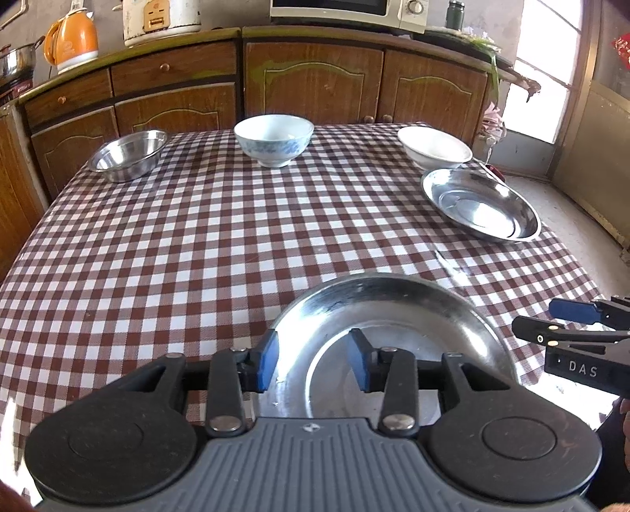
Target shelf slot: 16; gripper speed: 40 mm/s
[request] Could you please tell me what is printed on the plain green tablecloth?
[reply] The tablecloth is actually brown and white checked, not plain green.
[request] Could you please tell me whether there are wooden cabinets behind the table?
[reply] Yes, there are.
[request] Tell me how far into the scene the steel bowl at (128, 156) sits, measured from the camera. Use m. A rough figure will do. Reply in plain English.
[reply] The steel bowl at (128, 156) sits about 0.46 metres away.
[request] Tell me the distance from the camera to the checked table at (221, 244). Use m. A rough figure will do. Reply in plain English.
[reply] The camera is 0.33 metres from the checked table at (221, 244).
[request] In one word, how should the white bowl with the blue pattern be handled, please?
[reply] Gently
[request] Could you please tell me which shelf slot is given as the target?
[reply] The target shelf slot is 16.
[request] What depth would a depth sensor at the camera report for the surface at (97, 321) (m)? A rough figure will do. Reply in plain English.
[reply] I'd estimate 0.24 metres.
